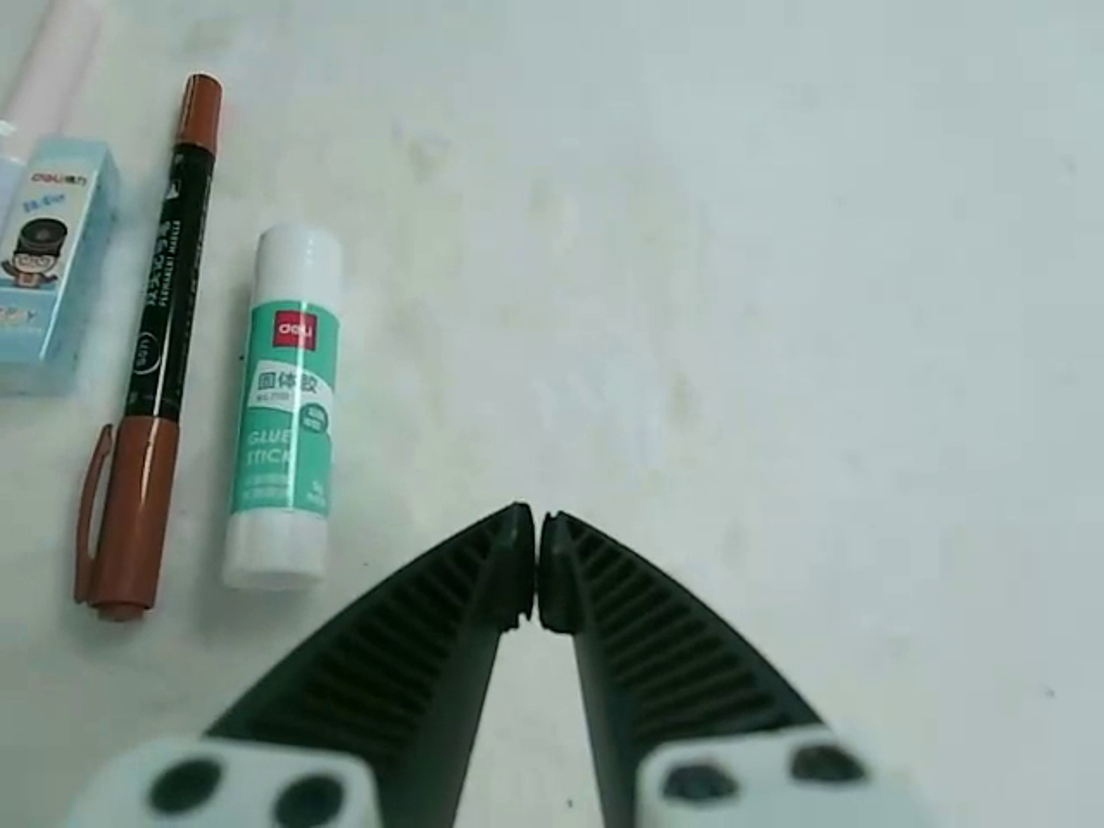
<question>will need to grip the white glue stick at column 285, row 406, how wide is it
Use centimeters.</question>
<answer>Close to 2.0 centimeters.</answer>
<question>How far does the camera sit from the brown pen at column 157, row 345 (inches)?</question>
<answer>About 7.0 inches from the camera.</answer>
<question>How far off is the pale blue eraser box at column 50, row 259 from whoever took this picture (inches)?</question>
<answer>Approximately 6.9 inches.</answer>
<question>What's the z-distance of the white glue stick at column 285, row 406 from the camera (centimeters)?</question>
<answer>I'd estimate 16.8 centimeters.</answer>
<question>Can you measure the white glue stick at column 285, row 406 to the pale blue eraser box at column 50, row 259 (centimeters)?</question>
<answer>It's about 6.4 centimeters.</answer>
